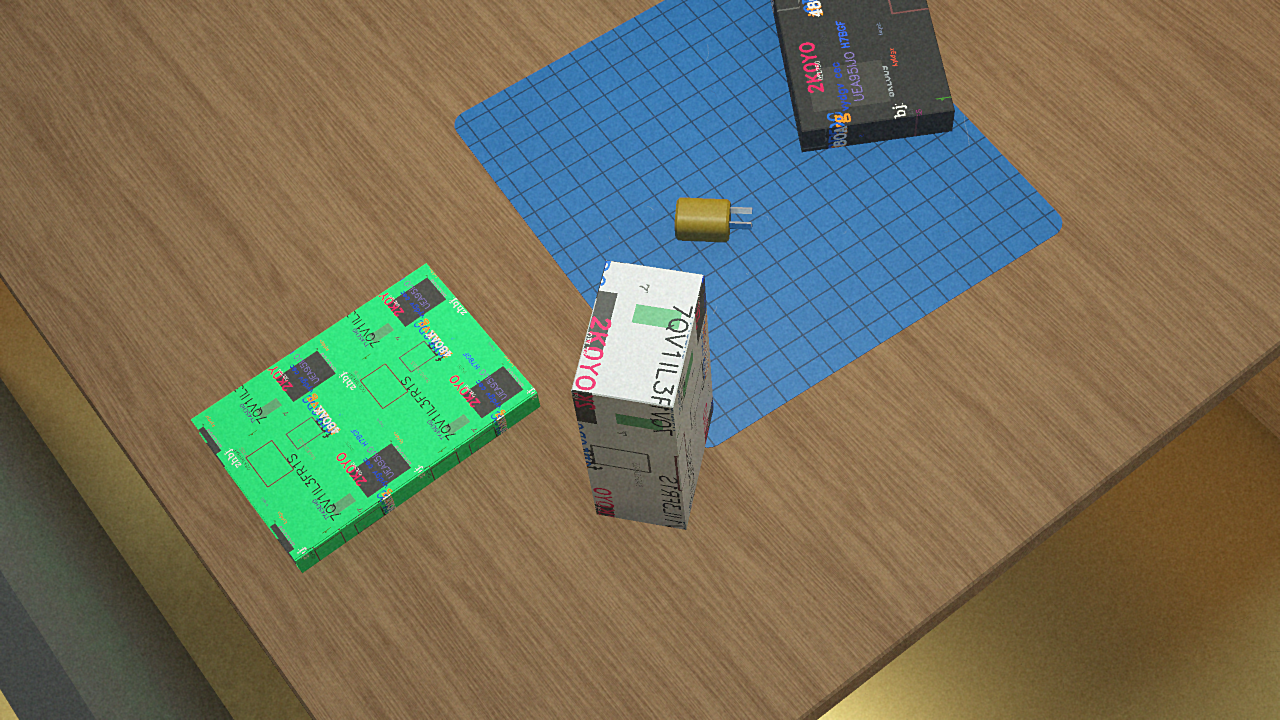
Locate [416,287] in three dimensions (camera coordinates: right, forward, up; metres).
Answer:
(-0.162, 1.353, 0.052)

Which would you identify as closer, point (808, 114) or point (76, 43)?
point (808, 114)

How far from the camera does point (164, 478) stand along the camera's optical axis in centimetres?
131.5

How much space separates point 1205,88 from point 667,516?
540 millimetres

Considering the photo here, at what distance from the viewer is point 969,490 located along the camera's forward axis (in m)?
1.27

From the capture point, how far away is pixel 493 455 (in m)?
1.31

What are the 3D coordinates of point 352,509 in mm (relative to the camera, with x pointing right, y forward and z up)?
(-195, 1270, -101)

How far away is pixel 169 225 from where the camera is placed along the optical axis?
55.94 inches

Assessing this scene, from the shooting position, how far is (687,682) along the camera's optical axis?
3.993 feet

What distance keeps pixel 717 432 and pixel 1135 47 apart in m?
0.46

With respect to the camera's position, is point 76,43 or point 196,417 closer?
point 196,417

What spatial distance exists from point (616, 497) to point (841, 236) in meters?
0.28

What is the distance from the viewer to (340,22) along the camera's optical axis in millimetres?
1507

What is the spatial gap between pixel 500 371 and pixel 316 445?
0.14 meters

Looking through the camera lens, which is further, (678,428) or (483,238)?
(483,238)

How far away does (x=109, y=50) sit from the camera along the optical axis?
1509 mm

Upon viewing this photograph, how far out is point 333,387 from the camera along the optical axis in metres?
1.32
